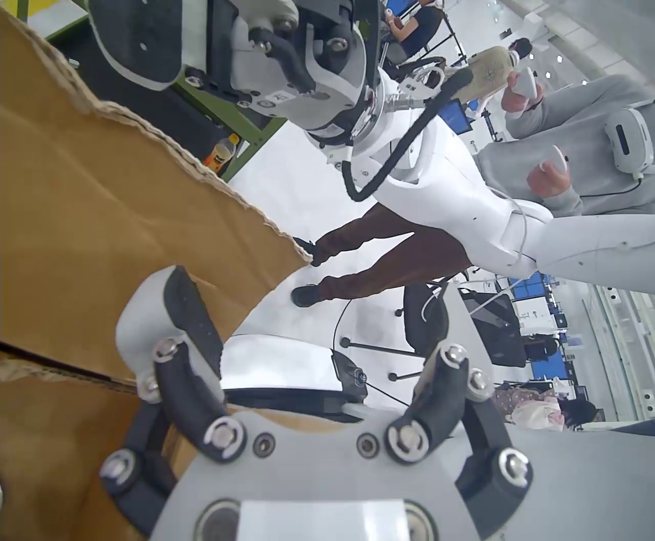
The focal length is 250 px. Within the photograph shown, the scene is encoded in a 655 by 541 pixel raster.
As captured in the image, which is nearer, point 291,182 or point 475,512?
point 475,512

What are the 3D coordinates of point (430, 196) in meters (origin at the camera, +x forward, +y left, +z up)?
(0.282, -0.131, 0.090)

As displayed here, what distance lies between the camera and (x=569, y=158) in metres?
0.567

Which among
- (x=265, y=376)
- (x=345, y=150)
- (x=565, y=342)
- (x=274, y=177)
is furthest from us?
(x=565, y=342)

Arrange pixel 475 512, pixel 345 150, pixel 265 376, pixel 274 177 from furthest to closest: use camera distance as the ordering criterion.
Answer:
pixel 274 177
pixel 265 376
pixel 345 150
pixel 475 512

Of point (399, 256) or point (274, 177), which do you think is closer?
point (399, 256)

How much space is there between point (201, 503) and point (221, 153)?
995mm

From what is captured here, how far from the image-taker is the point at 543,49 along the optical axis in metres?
3.700

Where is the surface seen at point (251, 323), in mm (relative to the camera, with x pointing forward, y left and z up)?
(1050, 288, -213)

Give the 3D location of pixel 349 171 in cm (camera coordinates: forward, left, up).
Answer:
(17.5, -2.3, 7.3)

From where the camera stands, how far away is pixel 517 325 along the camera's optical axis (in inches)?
53.99

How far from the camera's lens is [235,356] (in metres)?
0.634

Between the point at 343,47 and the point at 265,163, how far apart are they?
1379 mm

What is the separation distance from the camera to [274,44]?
95mm

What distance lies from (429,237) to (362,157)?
0.679m

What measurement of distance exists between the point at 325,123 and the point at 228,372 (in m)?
0.610

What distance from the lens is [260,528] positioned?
4.6 cm

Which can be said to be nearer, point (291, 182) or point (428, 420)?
point (428, 420)

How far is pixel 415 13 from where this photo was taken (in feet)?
6.497

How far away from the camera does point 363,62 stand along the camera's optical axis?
132 millimetres

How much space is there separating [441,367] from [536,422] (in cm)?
257.7

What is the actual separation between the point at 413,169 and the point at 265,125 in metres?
0.636

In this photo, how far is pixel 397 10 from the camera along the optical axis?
7.100 feet
